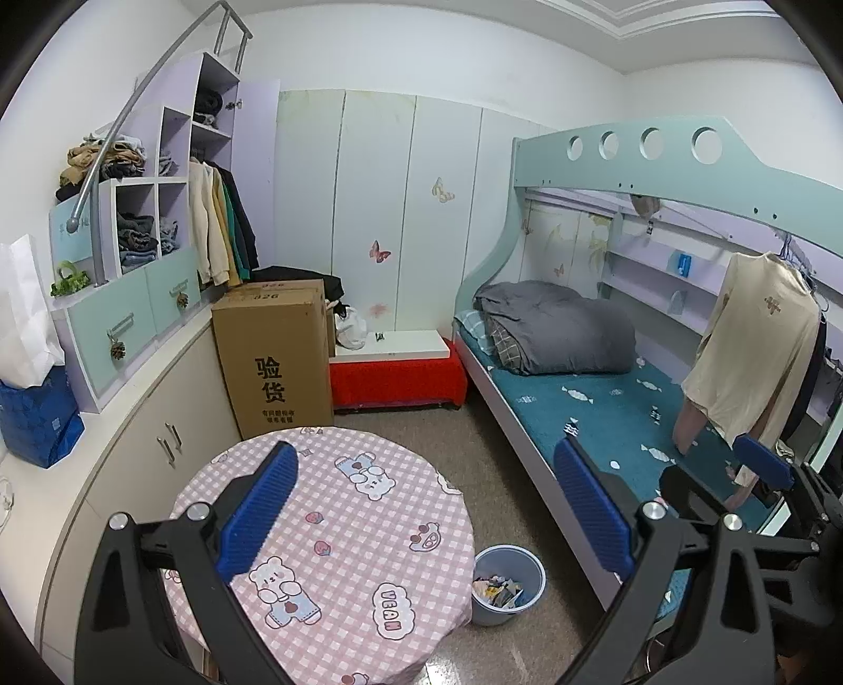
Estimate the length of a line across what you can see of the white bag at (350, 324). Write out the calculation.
True span ~ 24.3 cm
Opposite edges: (350, 306), (352, 349)
Span in pixels = sqrt((352 - 350)**2 + (349 - 306)**2) = 43 px
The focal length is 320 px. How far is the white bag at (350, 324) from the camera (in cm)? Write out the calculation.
Distance = focal length * true span / span in pixels = 320 * 24.3 / 43 = 180.8 cm
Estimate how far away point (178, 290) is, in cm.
93.4
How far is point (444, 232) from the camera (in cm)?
181.6
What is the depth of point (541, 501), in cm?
133.2
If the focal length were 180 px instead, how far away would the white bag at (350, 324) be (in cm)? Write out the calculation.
Distance = focal length * true span / span in pixels = 180 * 24.3 / 43 = 101.7 cm
